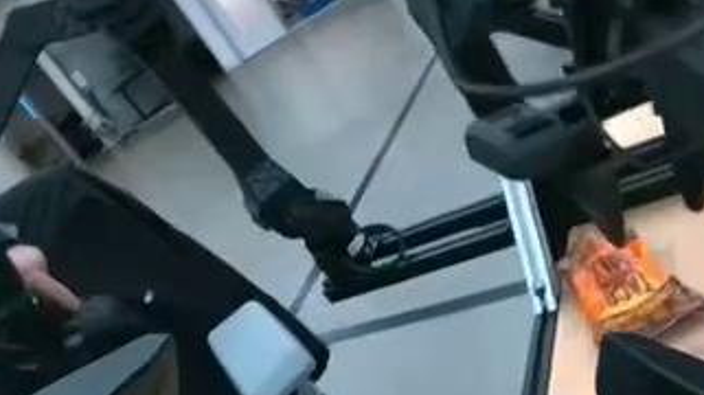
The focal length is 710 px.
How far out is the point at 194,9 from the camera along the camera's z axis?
17.286 ft

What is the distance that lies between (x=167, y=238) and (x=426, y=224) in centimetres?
47.6

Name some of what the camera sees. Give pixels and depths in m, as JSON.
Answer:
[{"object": "packet", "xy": [630, 290], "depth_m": 0.523}]

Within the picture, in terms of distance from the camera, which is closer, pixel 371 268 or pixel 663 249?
pixel 663 249

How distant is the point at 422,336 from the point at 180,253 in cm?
133.3

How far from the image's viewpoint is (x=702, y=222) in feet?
1.864

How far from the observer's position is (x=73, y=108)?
15.612 feet

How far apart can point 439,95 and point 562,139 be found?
3.605m

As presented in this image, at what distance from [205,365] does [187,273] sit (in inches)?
5.59

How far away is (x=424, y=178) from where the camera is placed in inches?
122.16

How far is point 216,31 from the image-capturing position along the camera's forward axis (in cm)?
533.0

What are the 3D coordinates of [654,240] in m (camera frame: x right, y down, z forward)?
(0.244, 0.035, 0.585)

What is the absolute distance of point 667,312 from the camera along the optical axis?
493 millimetres

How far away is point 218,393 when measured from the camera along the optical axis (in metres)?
1.042

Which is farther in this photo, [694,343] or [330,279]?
[330,279]

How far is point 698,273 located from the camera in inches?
20.67

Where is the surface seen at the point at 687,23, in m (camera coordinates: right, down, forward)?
(0.151, -0.078, 0.331)

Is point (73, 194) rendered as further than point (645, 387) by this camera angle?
Yes
